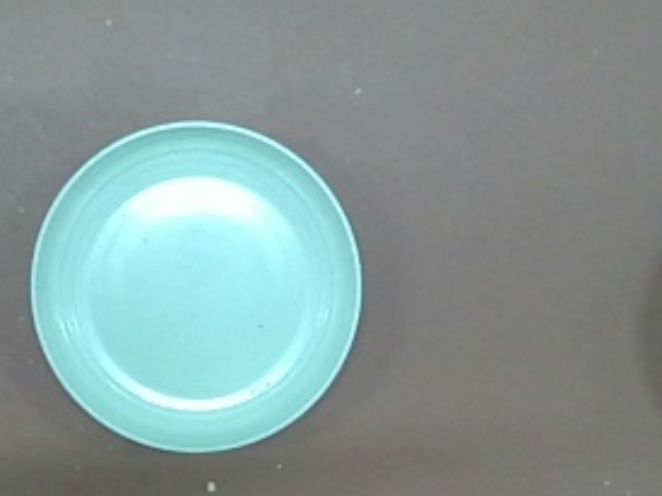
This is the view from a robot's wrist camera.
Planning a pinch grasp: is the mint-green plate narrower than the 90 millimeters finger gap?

Nope

